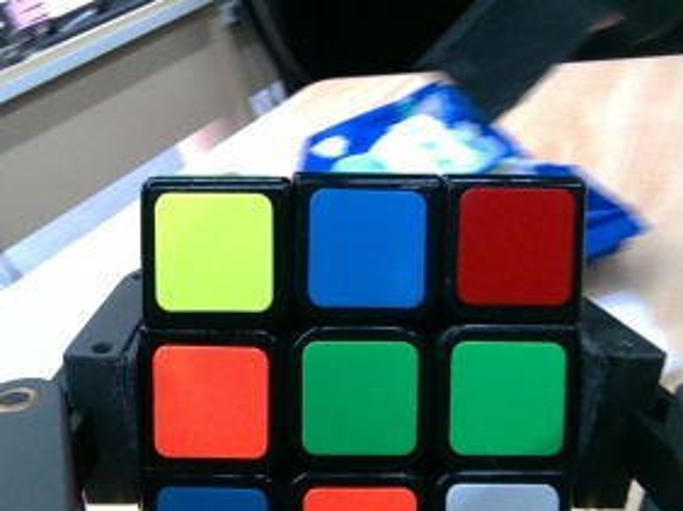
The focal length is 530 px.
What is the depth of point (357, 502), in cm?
7.2
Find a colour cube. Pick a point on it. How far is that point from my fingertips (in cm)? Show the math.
Where the fingertips would meet: at (327, 299), depth ≈ 11.2 cm
Colour cube: at (362, 345), depth ≈ 7.2 cm
Forward = object depth − fingertip depth = 7.2 − 11.2 = -4.0 cm
Right of the fingertips ≈ 0.1 cm
Down from the fingertips ≈ 0.5 cm
Straight-line distance = √(forward² + right² + down²) = √((-4.0)² + 0.1² + 0.5²) = 4.0 cm
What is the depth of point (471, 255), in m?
0.07
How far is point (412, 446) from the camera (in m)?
0.07
